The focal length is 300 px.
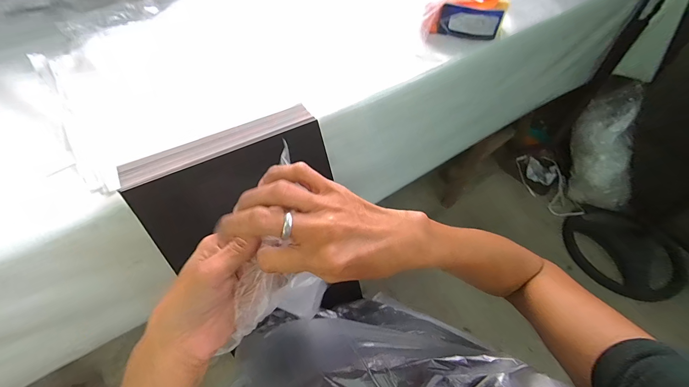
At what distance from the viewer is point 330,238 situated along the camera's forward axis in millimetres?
199

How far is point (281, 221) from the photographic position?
0.622 ft

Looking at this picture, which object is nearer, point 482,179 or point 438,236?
point 438,236

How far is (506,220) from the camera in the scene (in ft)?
4.393

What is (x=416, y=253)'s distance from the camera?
23.9 cm

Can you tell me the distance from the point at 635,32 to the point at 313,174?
143.1 centimetres

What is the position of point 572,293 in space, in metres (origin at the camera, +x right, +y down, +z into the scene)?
(0.227, 0.100, 0.303)

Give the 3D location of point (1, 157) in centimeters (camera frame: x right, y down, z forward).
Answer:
(-50.1, -5.3, 44.4)

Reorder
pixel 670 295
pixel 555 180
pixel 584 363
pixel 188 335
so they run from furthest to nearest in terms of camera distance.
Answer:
pixel 555 180 → pixel 670 295 → pixel 584 363 → pixel 188 335

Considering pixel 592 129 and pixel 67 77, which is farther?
pixel 592 129

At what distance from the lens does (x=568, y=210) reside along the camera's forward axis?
4.454 ft

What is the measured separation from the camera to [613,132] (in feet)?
3.869

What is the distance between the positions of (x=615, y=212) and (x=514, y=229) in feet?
1.389

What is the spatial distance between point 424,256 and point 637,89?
4.621ft

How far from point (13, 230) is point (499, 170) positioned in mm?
1588

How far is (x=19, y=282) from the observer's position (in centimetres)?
38.0

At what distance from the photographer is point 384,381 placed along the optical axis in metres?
0.234

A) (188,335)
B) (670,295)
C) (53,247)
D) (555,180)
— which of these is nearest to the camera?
(188,335)

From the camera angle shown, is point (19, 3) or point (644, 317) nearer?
point (19, 3)

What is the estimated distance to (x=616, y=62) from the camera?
3.956 feet

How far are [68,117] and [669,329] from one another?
1865mm

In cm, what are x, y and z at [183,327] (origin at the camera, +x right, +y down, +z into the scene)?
(-11.4, 9.5, 21.6)

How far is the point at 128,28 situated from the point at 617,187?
5.650 feet
